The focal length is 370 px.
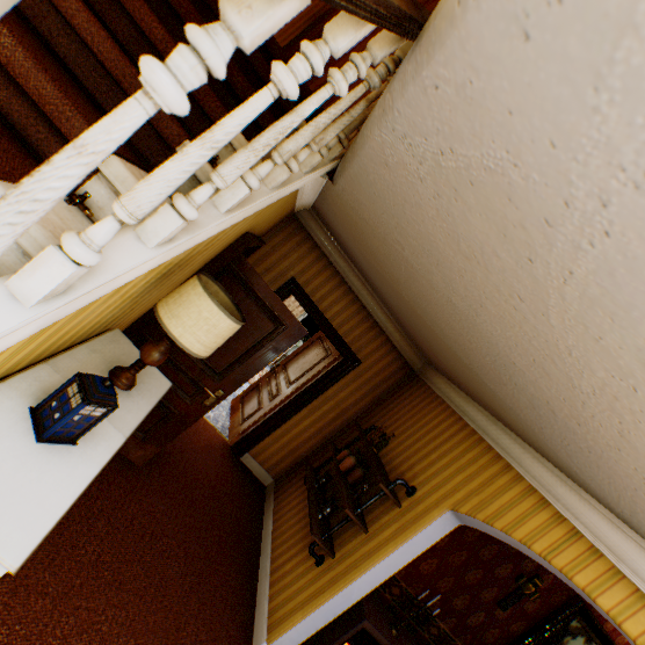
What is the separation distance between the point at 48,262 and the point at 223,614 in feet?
12.8

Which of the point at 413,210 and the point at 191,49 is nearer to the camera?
the point at 191,49

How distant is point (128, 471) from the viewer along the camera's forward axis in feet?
12.2

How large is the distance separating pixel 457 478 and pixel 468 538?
135 centimetres

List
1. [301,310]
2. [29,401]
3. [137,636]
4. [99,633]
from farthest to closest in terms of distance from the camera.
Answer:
[301,310], [137,636], [99,633], [29,401]

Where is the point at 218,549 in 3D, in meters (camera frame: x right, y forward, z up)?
(-1.13, 4.05, -2.48)

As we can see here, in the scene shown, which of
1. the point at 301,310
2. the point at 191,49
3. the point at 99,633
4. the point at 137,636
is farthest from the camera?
the point at 301,310

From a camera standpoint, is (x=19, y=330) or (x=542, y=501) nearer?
(x=19, y=330)

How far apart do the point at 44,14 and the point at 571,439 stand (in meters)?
3.21

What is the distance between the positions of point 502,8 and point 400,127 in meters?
0.66

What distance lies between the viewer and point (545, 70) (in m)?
0.69

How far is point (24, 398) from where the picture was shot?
1576mm

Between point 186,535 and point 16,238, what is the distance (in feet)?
13.2

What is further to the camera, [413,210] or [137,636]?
[137,636]

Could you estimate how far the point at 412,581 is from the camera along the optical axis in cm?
436

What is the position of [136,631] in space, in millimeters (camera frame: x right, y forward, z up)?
(-1368, 2737, -2277)

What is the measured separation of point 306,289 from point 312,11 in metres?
3.37

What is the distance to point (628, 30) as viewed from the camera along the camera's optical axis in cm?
54

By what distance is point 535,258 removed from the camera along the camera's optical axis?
1146 millimetres

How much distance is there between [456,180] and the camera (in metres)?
1.25

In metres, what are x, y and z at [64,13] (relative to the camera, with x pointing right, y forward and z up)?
(-1.04, 1.52, 1.24)

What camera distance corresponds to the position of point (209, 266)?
3.20 m

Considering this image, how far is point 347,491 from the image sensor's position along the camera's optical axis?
4.07m
